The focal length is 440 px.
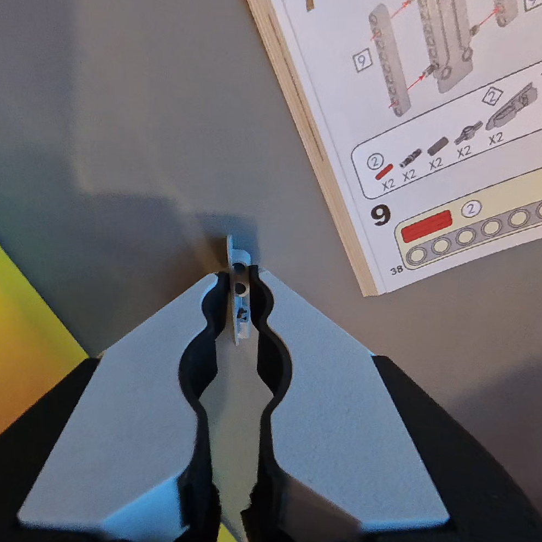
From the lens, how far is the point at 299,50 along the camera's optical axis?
123mm

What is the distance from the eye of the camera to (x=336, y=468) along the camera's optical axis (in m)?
0.070

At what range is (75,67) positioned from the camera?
0.401ft

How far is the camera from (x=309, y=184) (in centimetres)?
14.4

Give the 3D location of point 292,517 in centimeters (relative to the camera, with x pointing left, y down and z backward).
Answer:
(-0.3, 4.0, -6.8)

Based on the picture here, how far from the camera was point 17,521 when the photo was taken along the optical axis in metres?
0.059

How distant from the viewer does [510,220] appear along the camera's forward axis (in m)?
0.152

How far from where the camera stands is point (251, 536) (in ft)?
0.828

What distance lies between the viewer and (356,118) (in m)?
0.133

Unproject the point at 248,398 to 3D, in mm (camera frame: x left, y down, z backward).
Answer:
(11, 58, -194)

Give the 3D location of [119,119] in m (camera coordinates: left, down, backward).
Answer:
(0.045, -0.043, -0.130)

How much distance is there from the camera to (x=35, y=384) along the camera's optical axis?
0.431 feet
